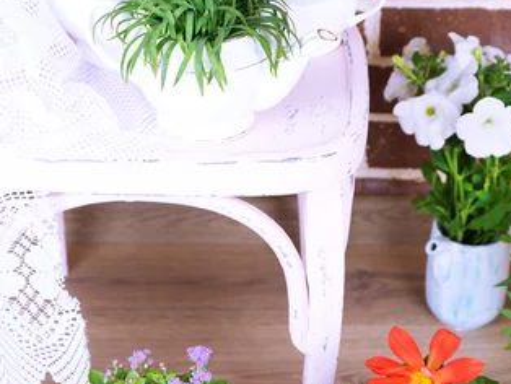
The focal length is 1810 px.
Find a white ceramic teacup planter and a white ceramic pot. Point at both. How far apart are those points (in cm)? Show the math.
White ceramic teacup planter: at (332, 2), depth: about 170.9 cm
White ceramic pot: at (217, 100), depth: about 163.2 cm
Gap across the image: about 14.4 cm
Depth gap = 170.9 - 163.2 = 7.7 cm
Total distance = sqrt(gap across the image^2 + depth gap^2) = sqrt(14.4^2 + 7.7^2) = 16.3 cm
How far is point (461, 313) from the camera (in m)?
2.17
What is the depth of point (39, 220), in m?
1.70
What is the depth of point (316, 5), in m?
1.70
